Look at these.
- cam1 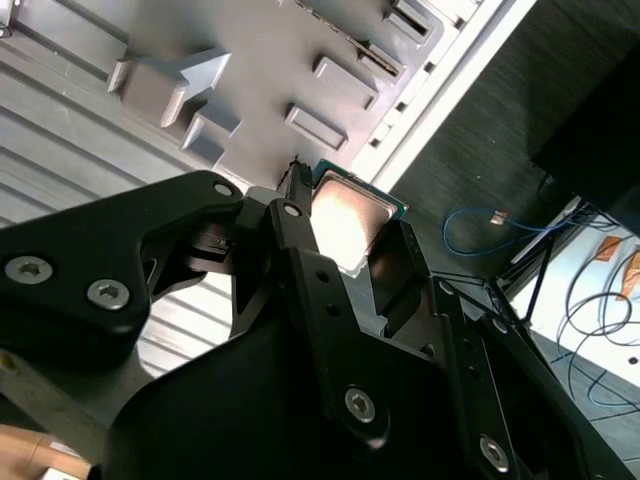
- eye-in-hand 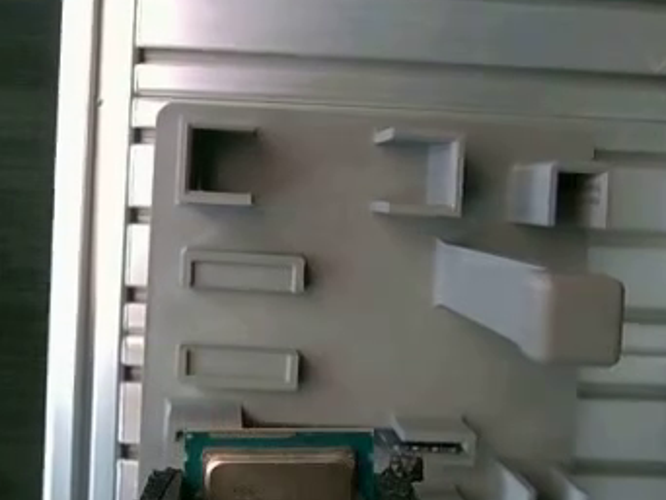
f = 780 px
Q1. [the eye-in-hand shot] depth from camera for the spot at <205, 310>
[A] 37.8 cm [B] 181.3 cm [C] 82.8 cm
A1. [A]

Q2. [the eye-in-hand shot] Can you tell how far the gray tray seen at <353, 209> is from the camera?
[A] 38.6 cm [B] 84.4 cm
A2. [A]

